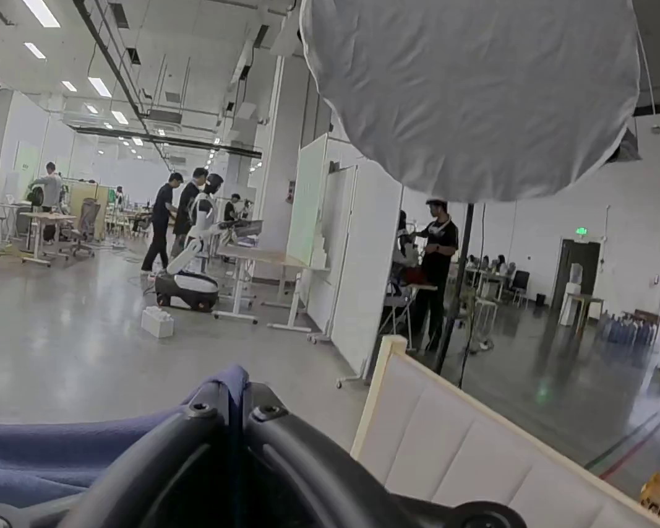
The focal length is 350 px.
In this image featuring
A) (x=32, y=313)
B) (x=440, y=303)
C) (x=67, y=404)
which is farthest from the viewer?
(x=440, y=303)

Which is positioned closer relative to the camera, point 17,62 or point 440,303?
point 440,303

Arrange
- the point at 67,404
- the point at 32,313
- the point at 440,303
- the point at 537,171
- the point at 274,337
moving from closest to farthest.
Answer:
the point at 537,171 → the point at 67,404 → the point at 32,313 → the point at 274,337 → the point at 440,303

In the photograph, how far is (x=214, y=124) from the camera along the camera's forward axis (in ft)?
23.27

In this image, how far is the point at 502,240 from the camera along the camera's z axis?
7998 mm

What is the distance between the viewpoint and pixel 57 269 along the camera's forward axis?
3779mm

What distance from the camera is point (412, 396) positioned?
0.78m

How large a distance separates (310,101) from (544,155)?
5690 millimetres

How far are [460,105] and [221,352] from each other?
2548 millimetres

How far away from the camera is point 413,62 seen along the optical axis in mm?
720

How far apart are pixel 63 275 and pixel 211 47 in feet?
17.44

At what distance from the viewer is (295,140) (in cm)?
570.9

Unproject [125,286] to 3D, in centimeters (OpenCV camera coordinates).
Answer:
(-252.3, 32.4, 385.1)

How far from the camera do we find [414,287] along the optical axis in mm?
3580

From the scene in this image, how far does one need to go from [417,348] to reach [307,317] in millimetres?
1341

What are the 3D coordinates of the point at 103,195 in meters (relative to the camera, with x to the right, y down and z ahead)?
(-4.115, -1.240, 5.417)

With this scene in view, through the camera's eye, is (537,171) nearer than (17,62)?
Yes

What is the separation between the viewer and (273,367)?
8.725 feet

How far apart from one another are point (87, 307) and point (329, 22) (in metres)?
3.35

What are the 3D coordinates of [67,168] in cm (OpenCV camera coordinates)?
(-525.2, -193.4, 554.3)

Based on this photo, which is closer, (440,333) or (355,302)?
(355,302)

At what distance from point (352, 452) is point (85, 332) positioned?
2.47m

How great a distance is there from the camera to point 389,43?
27.74 inches
